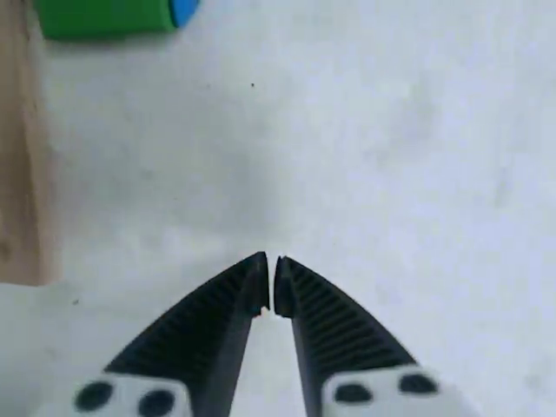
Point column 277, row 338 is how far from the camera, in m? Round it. 0.16 m
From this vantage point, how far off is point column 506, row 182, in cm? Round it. 13 cm
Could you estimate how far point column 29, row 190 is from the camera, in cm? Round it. 13 cm
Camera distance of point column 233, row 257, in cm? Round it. 14 cm
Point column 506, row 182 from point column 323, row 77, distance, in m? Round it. 0.07 m
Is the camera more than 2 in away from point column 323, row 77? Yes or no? Yes
